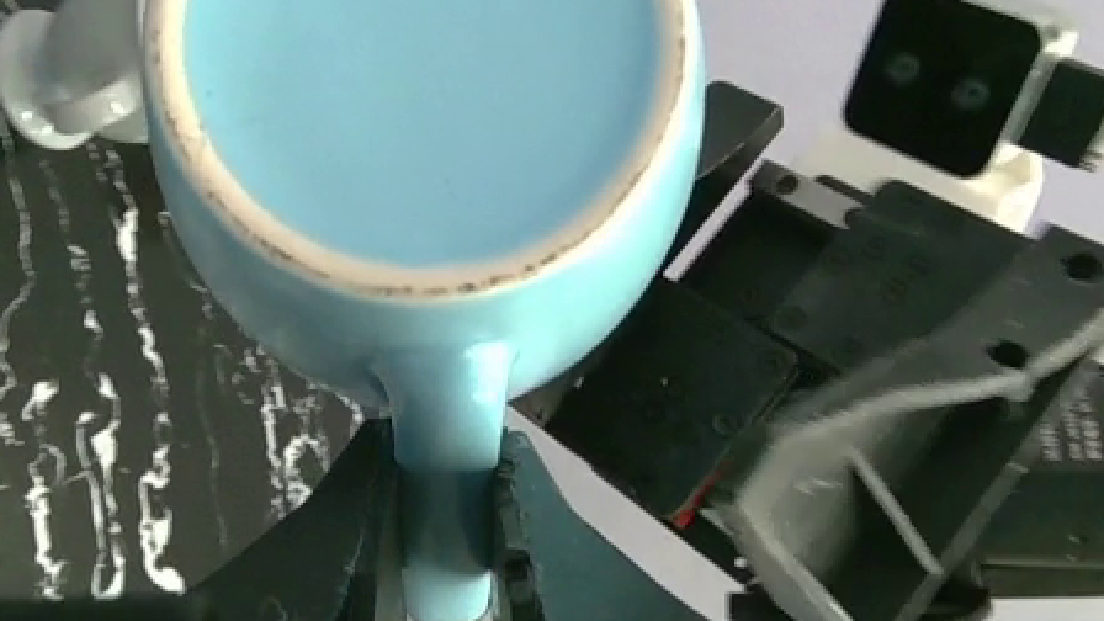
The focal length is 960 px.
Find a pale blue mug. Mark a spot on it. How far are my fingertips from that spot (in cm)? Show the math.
Where the fingertips would meet: at (449, 442), depth ≈ 14.9 cm
Pale blue mug: at (422, 50), depth ≈ 9.6 cm
Forward = object depth − fingertip depth = 9.6 − 14.9 = -5.3 cm
Right of the fingertips ≈ -0.2 cm
Down from the fingertips ≈ -4.6 cm
Total distance = √(forward² + right² + down²) = √((-5.3)² + (-0.2)² + (-4.6)²) = 7.0 cm
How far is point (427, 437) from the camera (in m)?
0.116
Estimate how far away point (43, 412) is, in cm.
44.1
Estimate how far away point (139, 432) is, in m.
0.499
